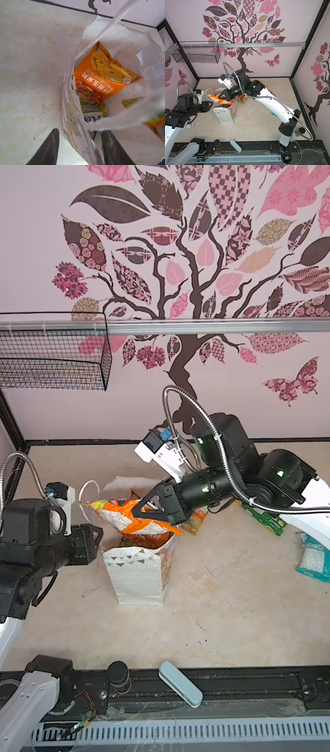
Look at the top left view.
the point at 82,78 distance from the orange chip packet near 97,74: 3.8 cm
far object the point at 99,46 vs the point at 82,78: the point at 82,78
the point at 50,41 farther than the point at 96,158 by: 31.8 cm
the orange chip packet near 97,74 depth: 24.3 cm
